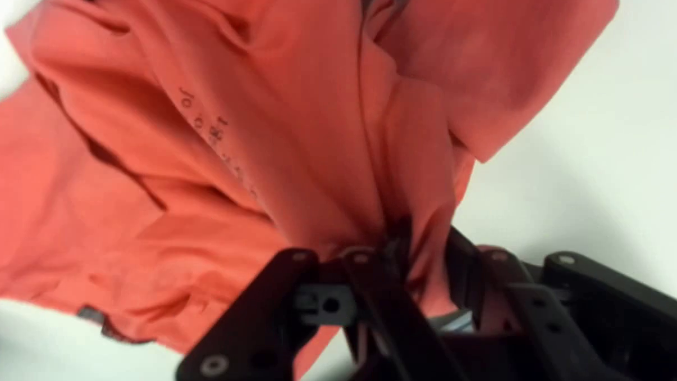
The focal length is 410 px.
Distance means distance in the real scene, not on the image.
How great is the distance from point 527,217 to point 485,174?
0.213 ft

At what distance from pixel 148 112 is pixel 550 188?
29.6cm

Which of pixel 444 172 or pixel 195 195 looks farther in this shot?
pixel 195 195

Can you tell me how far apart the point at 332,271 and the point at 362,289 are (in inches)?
0.59

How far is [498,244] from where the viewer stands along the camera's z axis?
1.175 ft

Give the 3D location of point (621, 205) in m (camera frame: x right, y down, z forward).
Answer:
(0.241, 0.013, 0.351)

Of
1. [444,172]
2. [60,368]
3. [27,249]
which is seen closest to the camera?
[444,172]

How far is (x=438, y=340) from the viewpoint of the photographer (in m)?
0.09

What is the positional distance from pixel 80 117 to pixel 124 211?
62mm

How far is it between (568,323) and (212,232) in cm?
22.4

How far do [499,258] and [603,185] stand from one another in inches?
10.61

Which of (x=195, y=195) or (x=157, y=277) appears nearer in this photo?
(x=195, y=195)

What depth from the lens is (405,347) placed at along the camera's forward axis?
0.08 metres

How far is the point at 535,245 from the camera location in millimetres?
365

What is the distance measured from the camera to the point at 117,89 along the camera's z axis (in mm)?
213

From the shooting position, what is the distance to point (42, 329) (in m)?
0.35

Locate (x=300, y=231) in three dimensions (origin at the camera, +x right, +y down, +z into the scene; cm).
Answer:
(-1.3, 1.5, 14.6)

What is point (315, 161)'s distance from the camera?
0.505 ft

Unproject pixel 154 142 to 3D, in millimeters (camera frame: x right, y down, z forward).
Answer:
(-103, -27, 229)

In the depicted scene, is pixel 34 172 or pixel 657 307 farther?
pixel 34 172

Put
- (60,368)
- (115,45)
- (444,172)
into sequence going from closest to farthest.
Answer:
(444,172), (115,45), (60,368)

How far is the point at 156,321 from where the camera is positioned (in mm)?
337

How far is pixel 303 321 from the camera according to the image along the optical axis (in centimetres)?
10.4
